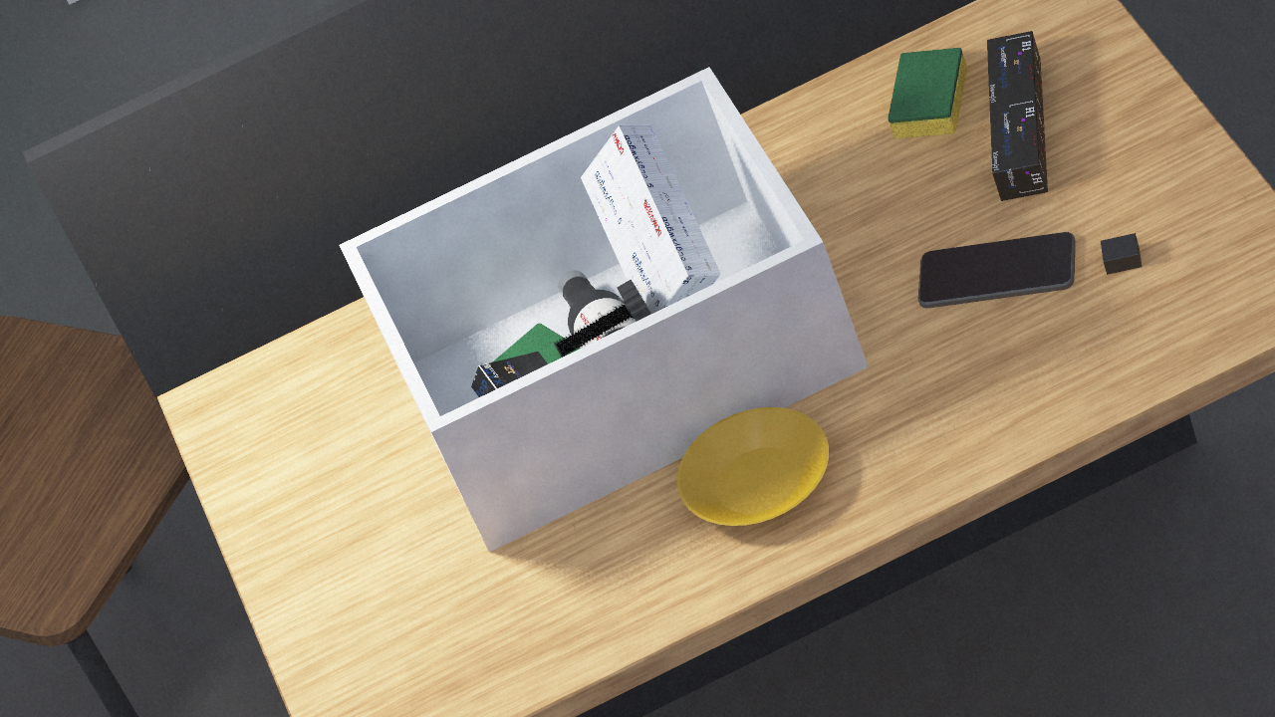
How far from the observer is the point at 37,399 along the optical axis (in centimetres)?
472.6

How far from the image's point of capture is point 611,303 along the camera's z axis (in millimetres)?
3785

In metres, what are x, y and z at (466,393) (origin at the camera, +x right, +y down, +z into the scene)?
(-0.168, 0.035, 3.877)

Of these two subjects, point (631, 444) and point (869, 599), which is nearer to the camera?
point (631, 444)

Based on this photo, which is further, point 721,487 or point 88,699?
point 88,699

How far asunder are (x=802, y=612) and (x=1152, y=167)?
1.057 metres

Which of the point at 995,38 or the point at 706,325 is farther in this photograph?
the point at 995,38

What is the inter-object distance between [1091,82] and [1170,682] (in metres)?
0.891

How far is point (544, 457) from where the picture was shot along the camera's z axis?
12.048 ft

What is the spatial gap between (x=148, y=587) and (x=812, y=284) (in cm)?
170.8

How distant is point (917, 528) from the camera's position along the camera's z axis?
3.590 metres

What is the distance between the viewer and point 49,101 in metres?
5.910

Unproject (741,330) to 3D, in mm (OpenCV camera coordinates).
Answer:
(97, -26, 3661)

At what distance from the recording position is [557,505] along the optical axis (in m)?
3.715

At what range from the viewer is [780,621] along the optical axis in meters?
4.704

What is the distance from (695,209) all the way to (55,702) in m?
1.474

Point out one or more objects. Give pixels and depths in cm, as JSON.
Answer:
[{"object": "plate", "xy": [752, 466], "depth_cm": 369.2}, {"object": "sponge", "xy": [927, 93], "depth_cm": 394.7}]

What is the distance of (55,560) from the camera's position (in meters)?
4.522
